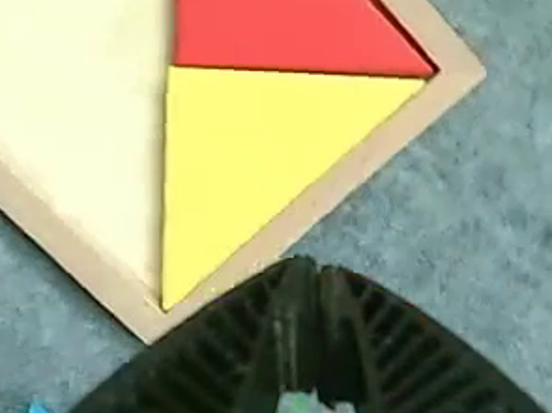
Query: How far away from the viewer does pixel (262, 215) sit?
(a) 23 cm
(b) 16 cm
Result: (a) 23 cm
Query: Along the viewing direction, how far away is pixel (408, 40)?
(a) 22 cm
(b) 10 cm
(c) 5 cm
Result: (a) 22 cm
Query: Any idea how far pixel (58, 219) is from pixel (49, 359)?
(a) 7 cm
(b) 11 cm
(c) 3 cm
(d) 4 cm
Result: (d) 4 cm
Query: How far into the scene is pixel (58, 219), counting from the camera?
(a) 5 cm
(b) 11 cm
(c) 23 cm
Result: (c) 23 cm
